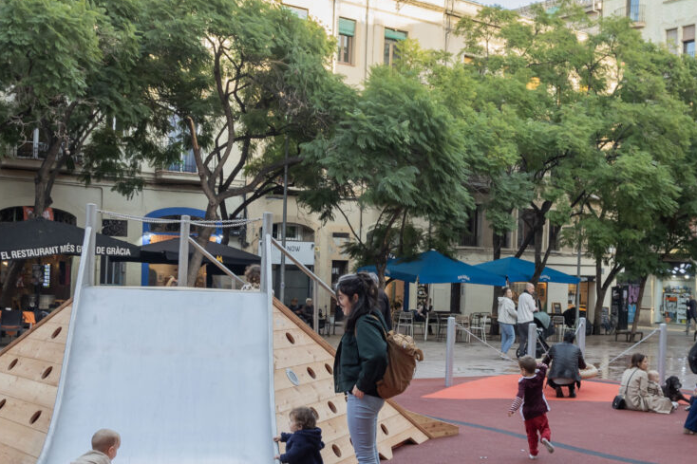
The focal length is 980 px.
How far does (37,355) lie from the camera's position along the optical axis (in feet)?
32.8

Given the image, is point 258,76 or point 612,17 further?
point 612,17

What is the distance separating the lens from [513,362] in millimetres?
22703

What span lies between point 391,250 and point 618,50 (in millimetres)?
10173

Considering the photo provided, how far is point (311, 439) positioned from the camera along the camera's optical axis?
7.47 m

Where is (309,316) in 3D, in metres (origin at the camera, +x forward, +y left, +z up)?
(31.67, 1.24, -2.73)

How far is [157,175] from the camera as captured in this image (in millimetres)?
33803

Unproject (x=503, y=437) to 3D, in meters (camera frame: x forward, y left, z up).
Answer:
(12.18, -1.96, -2.60)

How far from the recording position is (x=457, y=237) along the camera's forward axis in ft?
98.2

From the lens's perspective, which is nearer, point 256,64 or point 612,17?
point 256,64

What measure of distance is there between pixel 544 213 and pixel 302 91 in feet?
31.9

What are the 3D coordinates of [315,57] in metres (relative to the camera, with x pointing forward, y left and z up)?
(27.52, 0.88, 4.86)

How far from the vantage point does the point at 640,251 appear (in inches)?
1255

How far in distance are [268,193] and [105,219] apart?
7192 millimetres

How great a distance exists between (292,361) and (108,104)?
16038 millimetres

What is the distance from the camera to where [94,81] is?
80.3 feet

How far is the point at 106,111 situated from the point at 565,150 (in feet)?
42.8

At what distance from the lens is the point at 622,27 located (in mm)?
32409

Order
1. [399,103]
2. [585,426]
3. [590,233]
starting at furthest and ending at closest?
[590,233]
[399,103]
[585,426]

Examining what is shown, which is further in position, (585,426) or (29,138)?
(29,138)

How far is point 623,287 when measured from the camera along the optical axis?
139 ft

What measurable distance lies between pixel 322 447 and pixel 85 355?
8.90 ft

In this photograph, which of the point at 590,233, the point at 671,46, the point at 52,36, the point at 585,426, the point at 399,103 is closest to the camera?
the point at 585,426
